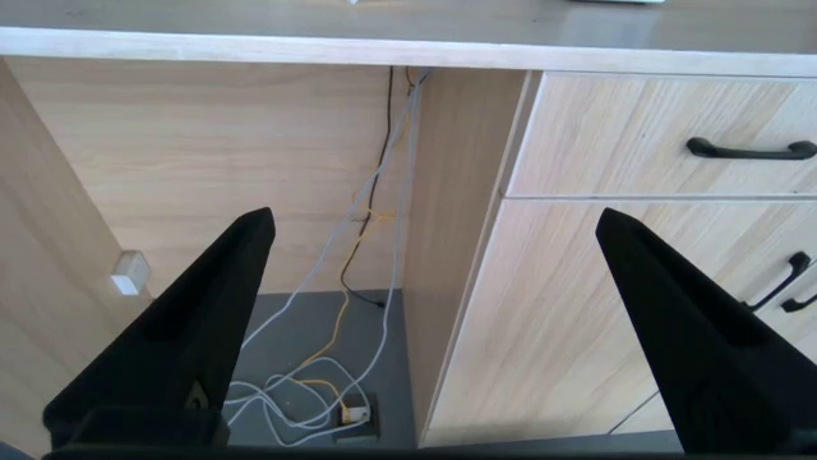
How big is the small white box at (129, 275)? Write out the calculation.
Actual size ≈ 10.4 cm
Endpoints: (121, 294), (140, 253)
Apparent size = sqrt((140 - 121)^2 + (294 - 253)^2) = 45 px
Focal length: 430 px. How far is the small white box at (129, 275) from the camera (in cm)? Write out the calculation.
Distance from the camera = focal length * actual size / apparent size = 430 * 10.4 / 45 = 99.4 cm
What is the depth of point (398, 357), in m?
1.15
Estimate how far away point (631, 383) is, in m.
0.74
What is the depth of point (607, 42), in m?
0.31
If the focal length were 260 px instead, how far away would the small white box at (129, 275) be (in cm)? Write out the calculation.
Distance from the camera = focal length * actual size / apparent size = 260 * 10.4 / 45 = 60.1 cm
